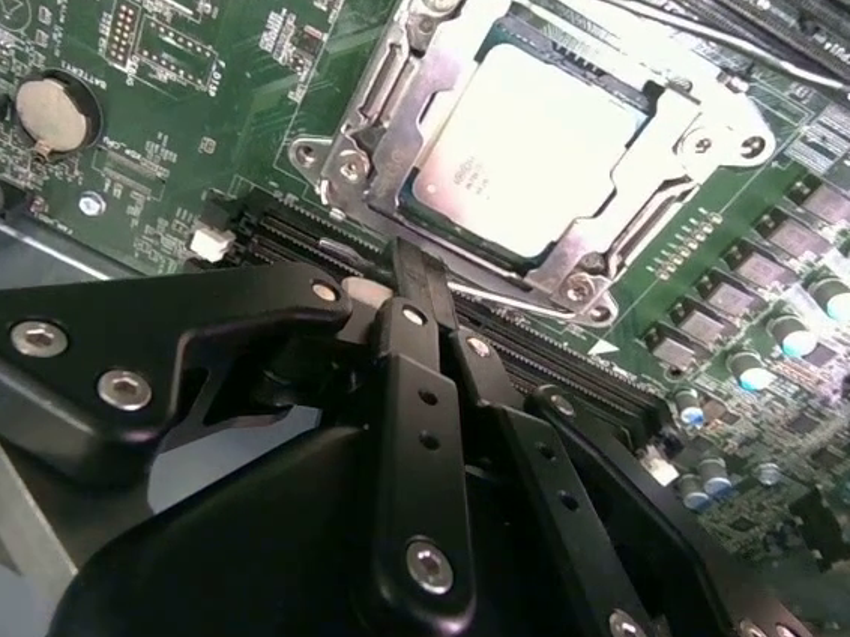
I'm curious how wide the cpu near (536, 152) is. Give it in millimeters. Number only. 44
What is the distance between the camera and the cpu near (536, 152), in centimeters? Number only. 14.4
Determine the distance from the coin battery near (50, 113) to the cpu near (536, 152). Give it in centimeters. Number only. 13.0
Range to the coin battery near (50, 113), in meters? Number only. 0.161
